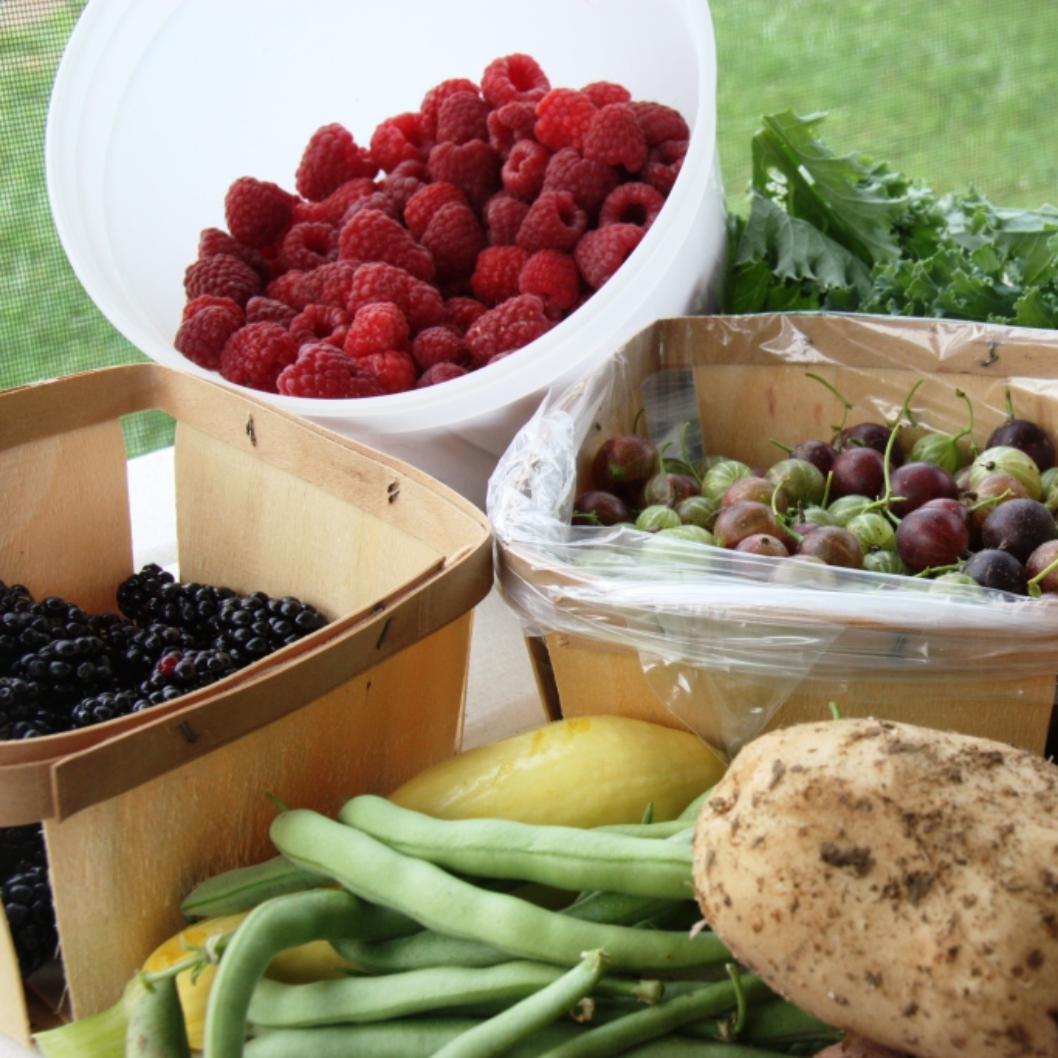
Looking at the green bean at (476, 905), how wide is it? Use centimeters. 1.0
Along its longest axis, how long is the pile of raspberry at (428, 236)? Use centimeters. 15.8
Tell me the distance from the viewpoint to the pile of raspberry at (428, 236). Use centimeters. 60.8
